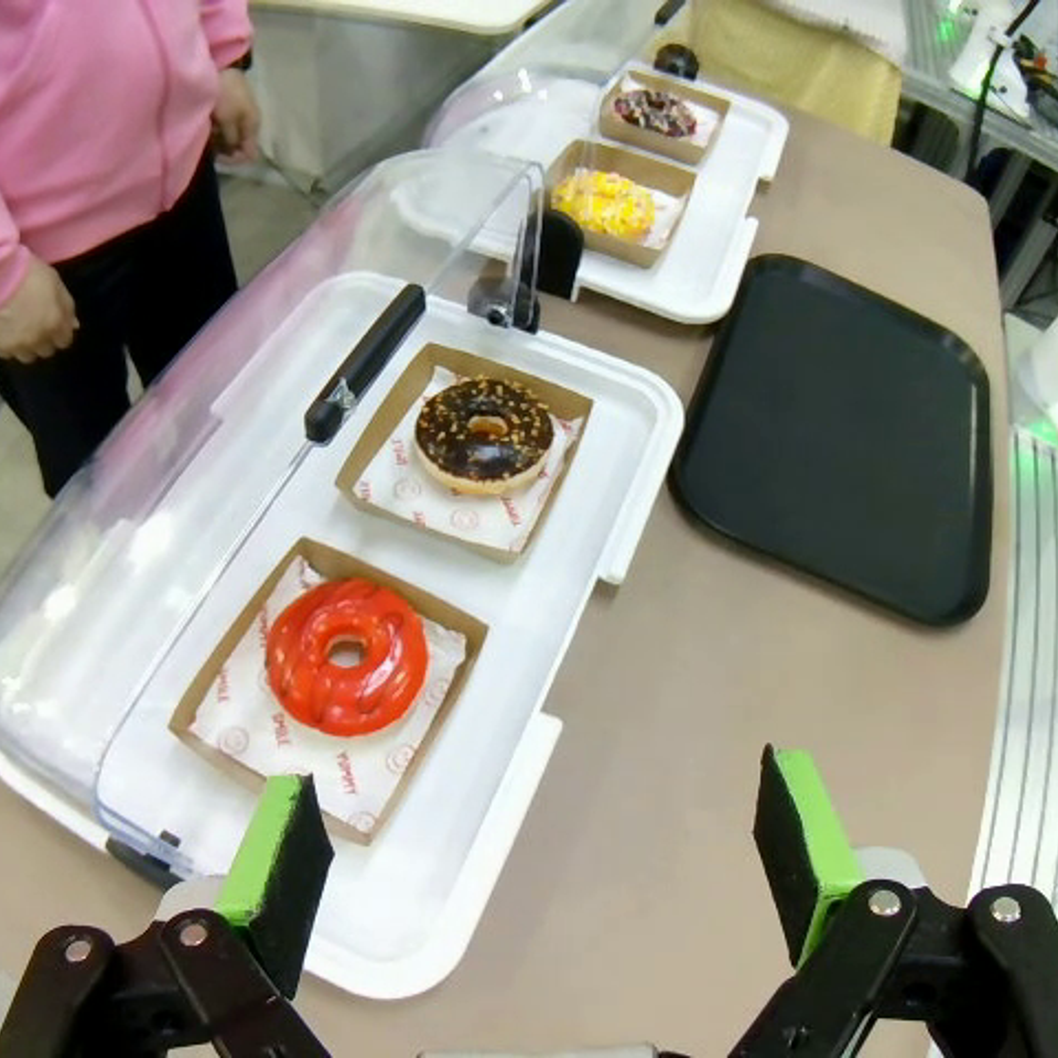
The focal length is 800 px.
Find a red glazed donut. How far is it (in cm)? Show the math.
Position in the image: (338, 699)
Opposite edges: (267, 656), (426, 656)
Apparent size = 426 − 267 = 159 px
True size ≈ 8.8 cm
Depth = focal length × true size ÷ apparent size = 800 × 8.8 ÷ 159 = 44.3 cm
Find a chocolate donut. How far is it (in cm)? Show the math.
Position in the image: (486, 428)
Opposite edges: (415, 430), (551, 441)
Apparent size = √((551 − 415)² + (441 − 430)²) = 136 px
True size ≈ 9.2 cm
Depth = focal length × true size ÷ apparent size = 800 × 9.2 ÷ 136 = 54.1 cm
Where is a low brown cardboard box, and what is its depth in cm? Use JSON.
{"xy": [657, 175], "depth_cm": 73.3}
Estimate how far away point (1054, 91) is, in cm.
132.0
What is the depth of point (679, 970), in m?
0.389
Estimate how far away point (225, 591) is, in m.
0.487
